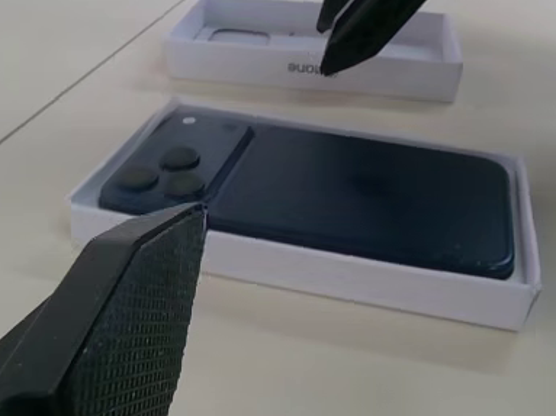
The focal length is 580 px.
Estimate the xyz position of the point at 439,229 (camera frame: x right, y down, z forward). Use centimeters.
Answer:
(5.9, 0.8, 20.7)

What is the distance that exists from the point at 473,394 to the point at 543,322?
45mm

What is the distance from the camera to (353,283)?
0.199m

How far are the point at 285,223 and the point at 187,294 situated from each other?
0.114 meters

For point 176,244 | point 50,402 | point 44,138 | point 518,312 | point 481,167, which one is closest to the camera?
point 50,402

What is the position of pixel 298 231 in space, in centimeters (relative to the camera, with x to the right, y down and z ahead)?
(0.8, 0.8, 20.6)

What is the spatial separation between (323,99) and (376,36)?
65 millimetres

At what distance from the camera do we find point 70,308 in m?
0.068

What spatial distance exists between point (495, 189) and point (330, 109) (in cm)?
12.7

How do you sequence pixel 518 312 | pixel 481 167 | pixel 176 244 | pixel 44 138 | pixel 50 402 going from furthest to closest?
pixel 44 138, pixel 481 167, pixel 518 312, pixel 176 244, pixel 50 402

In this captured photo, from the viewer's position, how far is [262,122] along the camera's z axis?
0.875 feet

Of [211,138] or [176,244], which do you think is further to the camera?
[211,138]

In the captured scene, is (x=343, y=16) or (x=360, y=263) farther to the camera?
(x=343, y=16)

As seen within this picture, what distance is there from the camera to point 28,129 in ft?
1.001

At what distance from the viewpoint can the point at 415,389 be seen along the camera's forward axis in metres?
0.177

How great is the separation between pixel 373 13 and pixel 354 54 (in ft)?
0.088

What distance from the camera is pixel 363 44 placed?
285mm

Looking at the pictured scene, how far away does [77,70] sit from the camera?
0.366 meters

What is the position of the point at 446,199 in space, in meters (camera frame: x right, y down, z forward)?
(0.067, -0.003, 0.222)

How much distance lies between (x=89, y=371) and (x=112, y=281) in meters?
0.011

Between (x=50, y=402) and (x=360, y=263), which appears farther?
(x=360, y=263)

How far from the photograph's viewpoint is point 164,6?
465 mm

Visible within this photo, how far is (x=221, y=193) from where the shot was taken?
0.224 m
